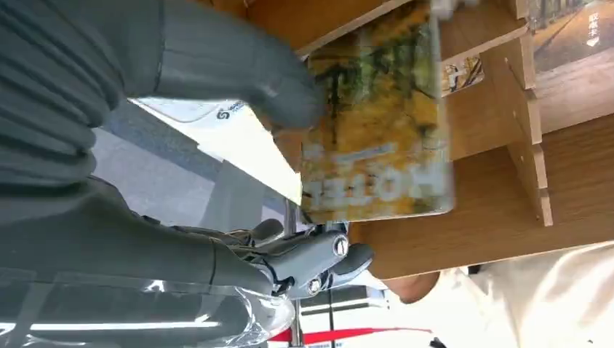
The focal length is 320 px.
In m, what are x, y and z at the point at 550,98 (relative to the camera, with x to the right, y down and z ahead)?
(0.124, -0.038, 0.159)

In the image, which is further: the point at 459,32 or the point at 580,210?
the point at 580,210

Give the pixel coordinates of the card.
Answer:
(377,123)

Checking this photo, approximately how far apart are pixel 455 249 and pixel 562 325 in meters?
0.58

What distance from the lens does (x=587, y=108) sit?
161mm

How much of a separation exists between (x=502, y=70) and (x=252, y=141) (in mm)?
214

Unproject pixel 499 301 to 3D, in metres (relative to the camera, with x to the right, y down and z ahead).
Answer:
(0.370, 0.244, 0.596)

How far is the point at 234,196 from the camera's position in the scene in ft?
4.86

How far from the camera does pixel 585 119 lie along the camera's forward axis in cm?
16.6

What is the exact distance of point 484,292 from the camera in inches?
23.91

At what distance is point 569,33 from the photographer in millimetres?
136

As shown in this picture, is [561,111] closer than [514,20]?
No

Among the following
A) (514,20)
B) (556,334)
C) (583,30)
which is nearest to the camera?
(514,20)

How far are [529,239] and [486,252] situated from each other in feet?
0.07

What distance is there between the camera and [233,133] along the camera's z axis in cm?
28.6

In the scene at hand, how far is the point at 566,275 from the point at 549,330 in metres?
0.10

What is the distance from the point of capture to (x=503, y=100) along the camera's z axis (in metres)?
0.15

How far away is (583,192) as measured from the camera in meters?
0.15
